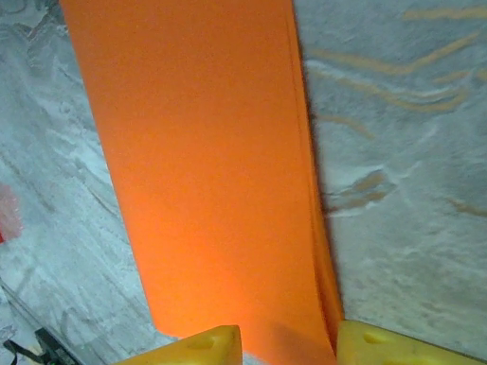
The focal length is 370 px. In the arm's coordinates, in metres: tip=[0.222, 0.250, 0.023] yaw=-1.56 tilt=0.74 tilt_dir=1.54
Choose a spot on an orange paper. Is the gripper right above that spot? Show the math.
Orange paper: pixel (190, 60)
Going straight down, the gripper lands at: (310, 322)
Error right in the image ≈ -0.038 m
Error up in the image ≈ 0.065 m
Image right, in the arm's axes = (cos(yaw), sin(yaw)) = (cos(-1.56), sin(-1.56)) = (0.011, -1.000)
Image up, in the arm's axes = (-sin(yaw), cos(yaw)) = (1.000, 0.011)
Move = error right × image right + error up × image up = -0.038 × (0.011, -1.000) + 0.065 × (1.000, 0.011) = (0.065, 0.039) m
Goal = tip + move = (0.222, 0.250) + (0.065, 0.039) = (0.287, 0.289) m
Length of the move = √(0.065² + 0.039²) = 0.076 m
Lined up (within 0.02 m)? 0.076 ≥ 0.02, so no
